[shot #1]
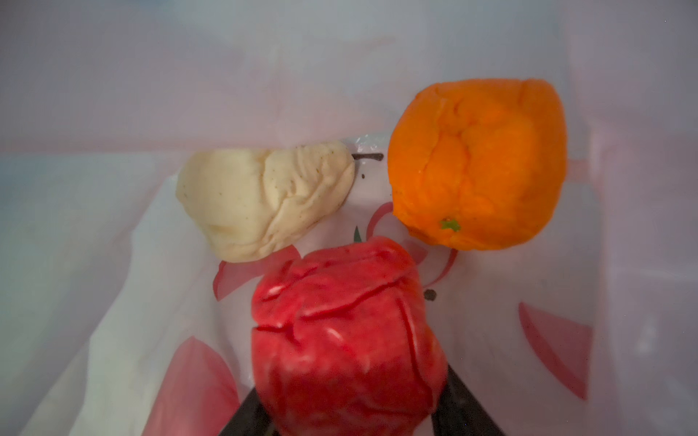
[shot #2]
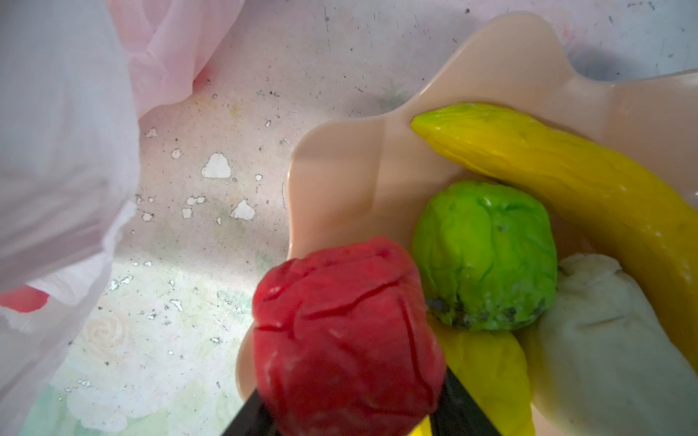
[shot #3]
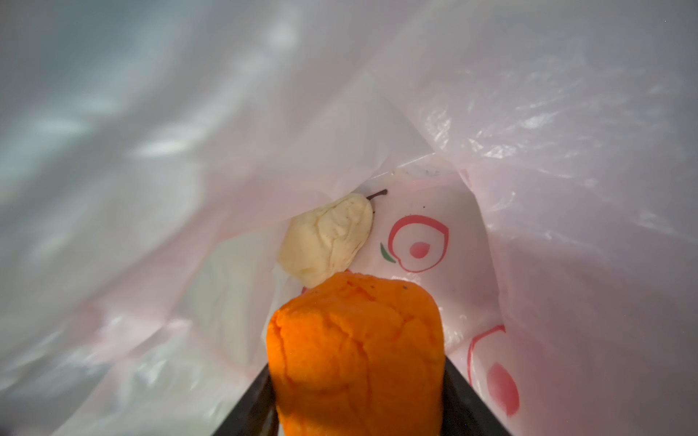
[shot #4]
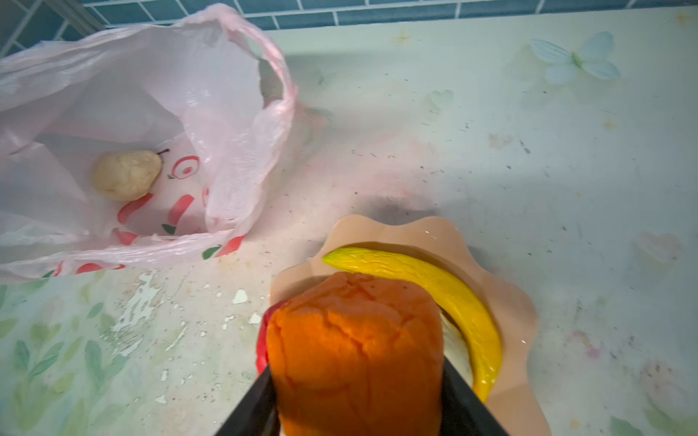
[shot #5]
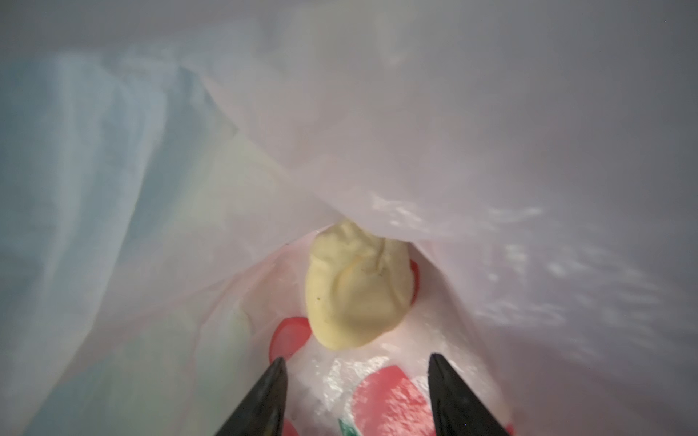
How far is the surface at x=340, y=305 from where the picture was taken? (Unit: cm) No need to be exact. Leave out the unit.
14

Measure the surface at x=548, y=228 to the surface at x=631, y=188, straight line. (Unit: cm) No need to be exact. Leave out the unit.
4

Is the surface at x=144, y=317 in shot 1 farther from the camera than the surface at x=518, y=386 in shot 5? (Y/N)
Y

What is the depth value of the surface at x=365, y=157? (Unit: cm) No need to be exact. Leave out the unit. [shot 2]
12

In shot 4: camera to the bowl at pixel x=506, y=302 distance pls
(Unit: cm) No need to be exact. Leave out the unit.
22

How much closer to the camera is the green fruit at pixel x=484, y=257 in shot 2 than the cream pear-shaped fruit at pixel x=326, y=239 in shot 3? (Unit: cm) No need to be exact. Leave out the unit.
12

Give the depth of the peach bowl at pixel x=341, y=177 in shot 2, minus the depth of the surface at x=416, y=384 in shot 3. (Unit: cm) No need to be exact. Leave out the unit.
5

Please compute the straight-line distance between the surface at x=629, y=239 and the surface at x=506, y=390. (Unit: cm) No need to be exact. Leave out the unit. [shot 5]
10

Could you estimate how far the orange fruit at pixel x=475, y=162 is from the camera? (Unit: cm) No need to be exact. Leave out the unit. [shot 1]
8

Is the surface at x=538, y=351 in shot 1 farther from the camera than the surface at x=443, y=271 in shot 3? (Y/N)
N

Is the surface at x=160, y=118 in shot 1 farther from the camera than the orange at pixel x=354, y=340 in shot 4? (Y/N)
Y

